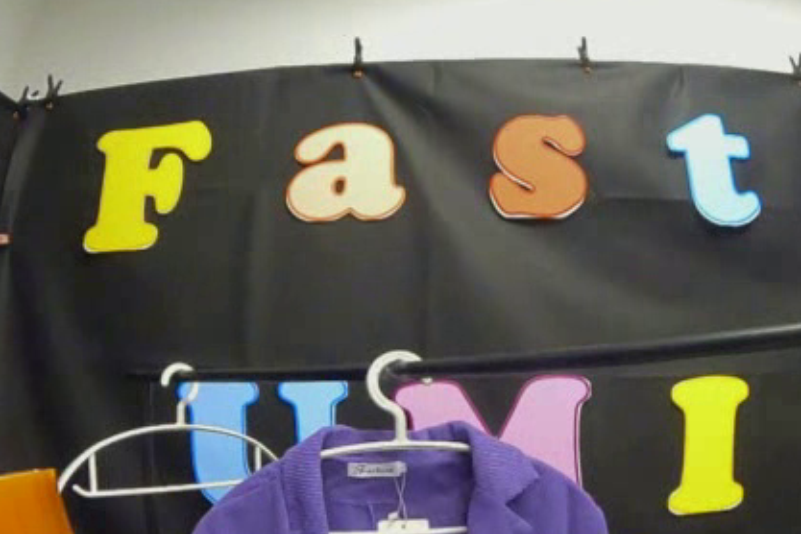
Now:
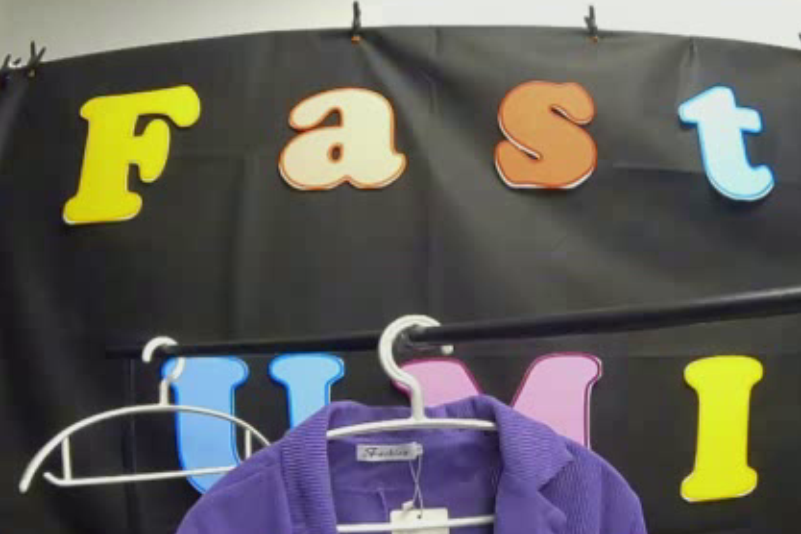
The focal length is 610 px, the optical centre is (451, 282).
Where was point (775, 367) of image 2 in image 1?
[759, 387]
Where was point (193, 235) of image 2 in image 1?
[206, 265]
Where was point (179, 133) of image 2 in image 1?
[192, 167]
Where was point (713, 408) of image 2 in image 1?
[699, 425]
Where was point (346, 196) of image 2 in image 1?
[349, 228]
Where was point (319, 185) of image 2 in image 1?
[324, 217]
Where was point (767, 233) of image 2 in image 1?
[754, 257]
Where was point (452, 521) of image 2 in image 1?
[432, 530]
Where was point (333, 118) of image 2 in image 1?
[336, 152]
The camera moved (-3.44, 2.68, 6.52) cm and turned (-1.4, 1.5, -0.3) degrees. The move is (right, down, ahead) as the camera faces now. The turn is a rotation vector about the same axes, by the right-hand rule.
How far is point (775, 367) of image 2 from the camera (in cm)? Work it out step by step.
Match in image 1: (759, 387)
Lens distortion: too large to triangulate
Depth by eye ~ 98.9 cm
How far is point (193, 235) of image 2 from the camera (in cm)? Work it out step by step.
Match in image 1: (206, 265)
Lens distortion: too large to triangulate
Depth by eye ~ 100.8 cm
